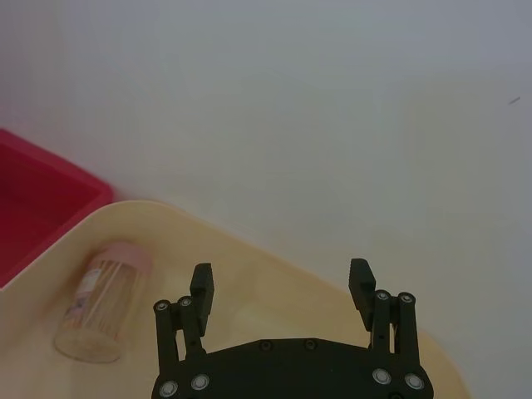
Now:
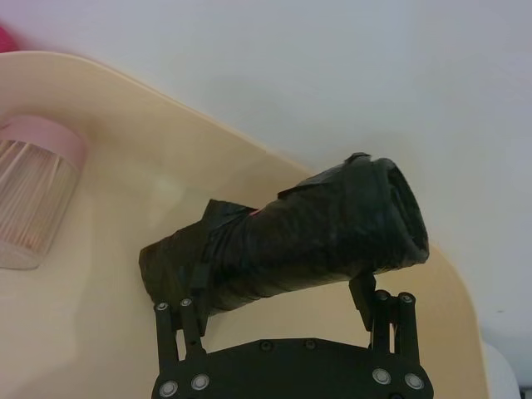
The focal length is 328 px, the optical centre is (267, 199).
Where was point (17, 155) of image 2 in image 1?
[115, 270]
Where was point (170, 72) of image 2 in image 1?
[218, 208]
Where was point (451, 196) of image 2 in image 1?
[427, 288]
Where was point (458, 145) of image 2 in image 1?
[422, 250]
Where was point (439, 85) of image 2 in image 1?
[400, 212]
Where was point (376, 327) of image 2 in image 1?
on the gripper
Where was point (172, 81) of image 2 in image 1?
[218, 214]
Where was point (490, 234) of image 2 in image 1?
[464, 318]
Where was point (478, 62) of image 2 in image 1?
[420, 199]
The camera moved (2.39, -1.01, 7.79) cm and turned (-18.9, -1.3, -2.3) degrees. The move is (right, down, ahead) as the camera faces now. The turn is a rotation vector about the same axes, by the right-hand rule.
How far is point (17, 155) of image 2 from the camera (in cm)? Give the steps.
Same point in image 1: (115, 270)
Lens distortion: small
Without the rotation = (115, 270) rotated by (18.9, 1.3, 2.3) degrees = (125, 155)
Disparity in x = 125 − 17 = 108 px
Pixels from centre = 125 − 267 = -142 px
Depth = (focal length × move right − pixels from centre × move ahead) / disparity = (328 × 2.39 − (-142) × 7.79) / 108 = (783.92 − (-1106.18)) / 108 = 1890.1 / 108 = 17.5 cm
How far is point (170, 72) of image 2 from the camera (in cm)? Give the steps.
Same point in image 1: (218, 208)
Lens distortion: small
Without the rotation = (218, 208) rotated by (18.9, 1.3, 2.3) degrees = (225, 95)
Disparity in x = 225 − 170 = 55 px
Pixels from centre = 225 − 267 = -42 px
Depth = (focal length × move right − pixels from centre × move ahead) / disparity = (328 × 2.39 − (-42) × 7.79) / 55 = (783.92 − (-327.18)) / 55 = 1111.1 / 55 = 20.2 cm
